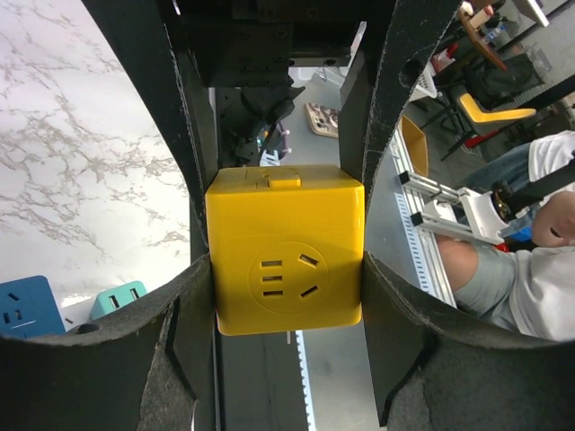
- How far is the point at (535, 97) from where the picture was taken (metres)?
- 3.010 metres.
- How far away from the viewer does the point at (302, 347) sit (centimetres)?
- 49.0 centimetres.
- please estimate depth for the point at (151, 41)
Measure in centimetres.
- 10.1 centimetres.
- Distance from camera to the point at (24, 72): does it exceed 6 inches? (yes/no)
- Yes.
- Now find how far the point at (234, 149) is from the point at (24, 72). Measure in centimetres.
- 27.2 centimetres.
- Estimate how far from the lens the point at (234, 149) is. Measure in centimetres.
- 54.9 centimetres.
